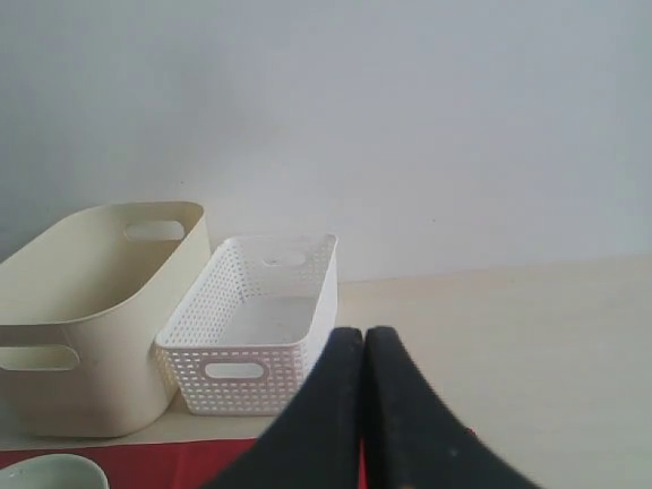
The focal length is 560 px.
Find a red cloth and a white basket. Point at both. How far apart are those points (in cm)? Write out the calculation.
Red cloth: pixel (149, 474), depth: about 47.3 cm
White basket: pixel (228, 353), depth: about 49.4 cm
Difference in the image plane: about 11.3 cm
Depth difference = 49.4 - 47.3 = 2.1 cm
Straight-line distance = sqrt(difference in the image plane^2 + depth difference^2) = sqrt(11.3^2 + 2.1^2) = 11.5 cm
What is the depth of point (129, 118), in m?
0.64
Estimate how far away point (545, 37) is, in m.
0.60
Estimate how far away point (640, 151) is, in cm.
65.5
